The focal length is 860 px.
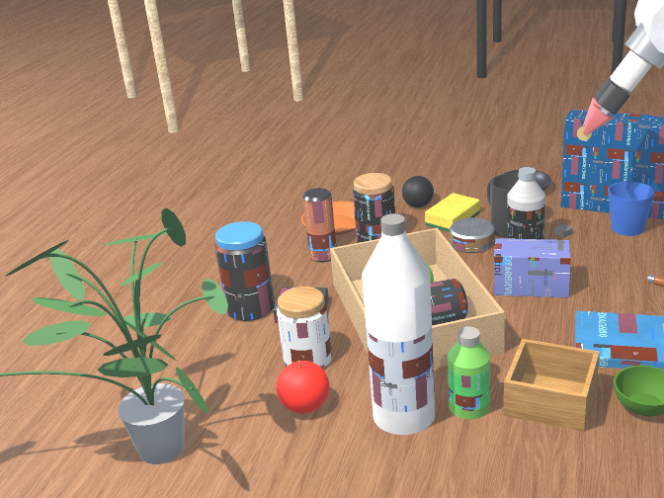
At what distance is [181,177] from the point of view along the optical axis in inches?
80.68

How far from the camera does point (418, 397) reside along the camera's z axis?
3.797 feet

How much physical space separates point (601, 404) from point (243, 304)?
23.47 inches

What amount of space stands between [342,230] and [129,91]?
120.5 cm

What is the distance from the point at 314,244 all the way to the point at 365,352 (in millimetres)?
314

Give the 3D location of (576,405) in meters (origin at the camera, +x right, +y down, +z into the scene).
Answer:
(0.327, 0.209, 1.141)

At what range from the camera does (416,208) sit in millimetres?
1795

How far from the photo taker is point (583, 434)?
45.34 inches

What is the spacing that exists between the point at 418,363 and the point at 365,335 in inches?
8.92

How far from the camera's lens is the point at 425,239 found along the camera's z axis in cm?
155.0

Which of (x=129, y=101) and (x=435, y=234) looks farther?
(x=129, y=101)

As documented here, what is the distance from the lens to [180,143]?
2.247m

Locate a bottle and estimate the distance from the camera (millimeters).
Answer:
(468,375), 1163 millimeters

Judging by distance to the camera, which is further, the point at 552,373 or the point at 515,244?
the point at 515,244

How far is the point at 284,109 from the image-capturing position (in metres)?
2.420

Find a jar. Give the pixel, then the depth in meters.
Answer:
(244, 270), 1.417 meters

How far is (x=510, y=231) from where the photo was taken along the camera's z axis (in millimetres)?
1575

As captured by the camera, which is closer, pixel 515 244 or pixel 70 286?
pixel 70 286

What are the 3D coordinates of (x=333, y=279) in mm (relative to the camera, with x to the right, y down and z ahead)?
(3, 54, 1542)

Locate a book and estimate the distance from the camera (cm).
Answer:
[641, 341], 129.5 cm
